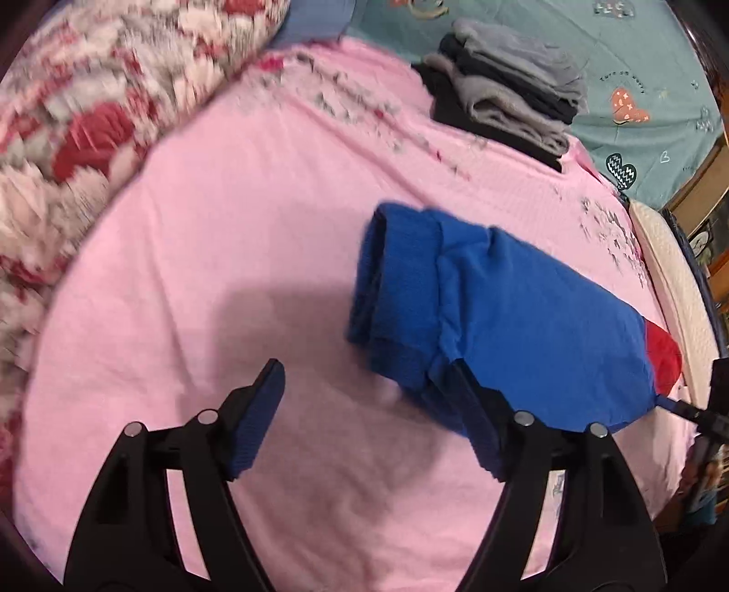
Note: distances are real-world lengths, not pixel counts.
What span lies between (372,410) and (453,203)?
0.683 ft

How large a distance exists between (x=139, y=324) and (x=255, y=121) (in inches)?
8.93

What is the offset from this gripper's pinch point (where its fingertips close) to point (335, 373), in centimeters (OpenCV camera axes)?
(-1.6, 1.3, 2.4)

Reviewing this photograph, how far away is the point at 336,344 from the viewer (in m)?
0.164

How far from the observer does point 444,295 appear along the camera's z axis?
14.2 centimetres

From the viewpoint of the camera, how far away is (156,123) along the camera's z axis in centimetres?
16.4

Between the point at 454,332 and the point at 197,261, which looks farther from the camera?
the point at 197,261

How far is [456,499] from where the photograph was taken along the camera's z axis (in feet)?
0.405

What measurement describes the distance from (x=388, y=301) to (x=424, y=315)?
1.9 centimetres

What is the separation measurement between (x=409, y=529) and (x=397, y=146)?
1.097 feet

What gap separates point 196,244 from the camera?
0.548 feet

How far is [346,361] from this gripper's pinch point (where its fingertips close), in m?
0.032

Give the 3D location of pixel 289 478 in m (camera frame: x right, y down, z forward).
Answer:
(-0.038, 0.094, 0.114)

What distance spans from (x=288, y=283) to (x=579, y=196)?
0.549 metres

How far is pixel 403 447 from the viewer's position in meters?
0.138

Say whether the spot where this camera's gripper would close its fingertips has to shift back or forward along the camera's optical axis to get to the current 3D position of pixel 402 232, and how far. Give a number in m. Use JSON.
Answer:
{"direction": "forward", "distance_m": 0.029}

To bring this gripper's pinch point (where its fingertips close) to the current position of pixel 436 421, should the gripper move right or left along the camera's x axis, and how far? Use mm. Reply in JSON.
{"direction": "right", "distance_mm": 43}

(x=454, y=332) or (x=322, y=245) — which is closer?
(x=454, y=332)

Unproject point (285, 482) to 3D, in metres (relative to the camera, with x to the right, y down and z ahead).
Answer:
(-0.039, 0.096, 0.112)

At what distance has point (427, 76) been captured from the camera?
366 mm

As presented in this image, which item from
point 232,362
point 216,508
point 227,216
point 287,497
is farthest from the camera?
point 227,216

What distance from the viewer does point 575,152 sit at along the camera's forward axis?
458 millimetres

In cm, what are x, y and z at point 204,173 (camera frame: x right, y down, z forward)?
(-13.5, -9.9, 19.5)

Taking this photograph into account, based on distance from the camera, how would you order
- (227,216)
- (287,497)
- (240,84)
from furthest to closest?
(240,84) → (227,216) → (287,497)

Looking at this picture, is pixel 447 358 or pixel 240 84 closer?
pixel 447 358

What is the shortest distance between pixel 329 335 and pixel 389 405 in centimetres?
5.5

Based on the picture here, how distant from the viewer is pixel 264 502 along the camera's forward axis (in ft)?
0.333
